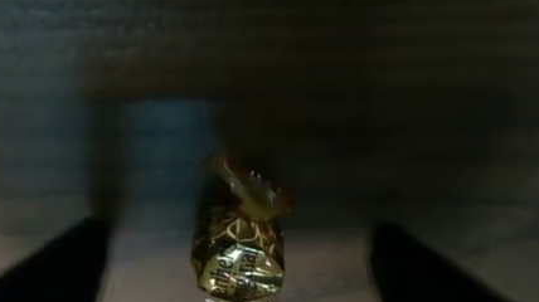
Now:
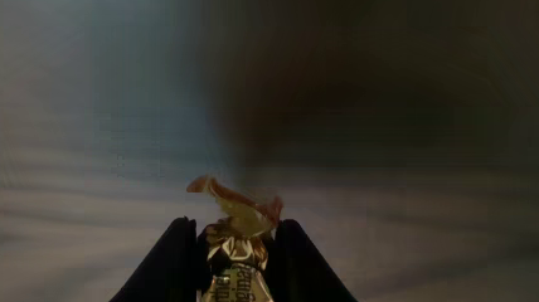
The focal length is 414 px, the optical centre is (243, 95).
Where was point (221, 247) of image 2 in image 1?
on the gripper
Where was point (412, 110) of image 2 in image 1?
[413, 52]
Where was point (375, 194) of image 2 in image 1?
[361, 171]
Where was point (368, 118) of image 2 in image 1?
[349, 68]
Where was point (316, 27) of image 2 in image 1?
out of view
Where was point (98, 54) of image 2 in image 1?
out of view
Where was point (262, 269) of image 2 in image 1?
on the gripper
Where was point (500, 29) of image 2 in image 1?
out of view
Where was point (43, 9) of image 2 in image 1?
out of view
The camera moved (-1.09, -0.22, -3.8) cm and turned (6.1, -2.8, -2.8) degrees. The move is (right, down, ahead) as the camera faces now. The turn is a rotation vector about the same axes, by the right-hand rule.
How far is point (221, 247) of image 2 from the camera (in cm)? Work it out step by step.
Same point in image 1: it moves with the camera, so can't triangulate
Depth by eye ≈ 8.3 cm
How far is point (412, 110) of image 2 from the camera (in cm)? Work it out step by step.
Same point in image 1: (413, 52)
Lens distortion: small
Without the rotation = (413, 52) rotated by (-6.1, 2.8, 2.8) degrees = (437, 105)
Shift in x = 437 - 412 = 25 px
Pixels from centre = 437 - 243 = 194 px
Depth = (focal length × move right - pixels from centre × move ahead) / shift = (414 × (-1.09) - 194 × (-3.8)) / 25 = (-451.26 - (-737.2)) / 25 = 285.94 / 25 = 11.4 cm
